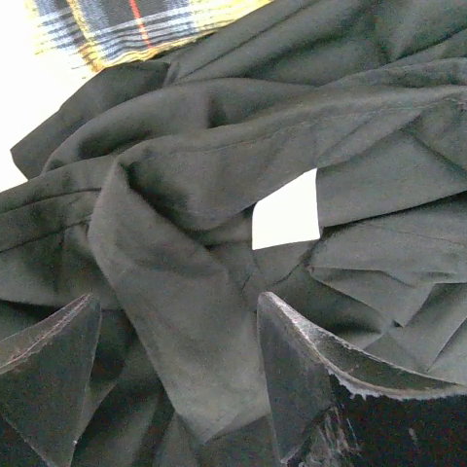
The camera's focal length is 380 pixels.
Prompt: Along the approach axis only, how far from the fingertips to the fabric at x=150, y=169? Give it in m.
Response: ~0.019 meters

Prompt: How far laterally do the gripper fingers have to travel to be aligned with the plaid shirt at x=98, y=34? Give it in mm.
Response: left by 40 millimeters

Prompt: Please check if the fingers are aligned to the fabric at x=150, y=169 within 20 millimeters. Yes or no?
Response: no

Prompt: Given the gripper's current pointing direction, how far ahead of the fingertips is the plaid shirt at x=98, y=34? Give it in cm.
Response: ~11.3 centimeters

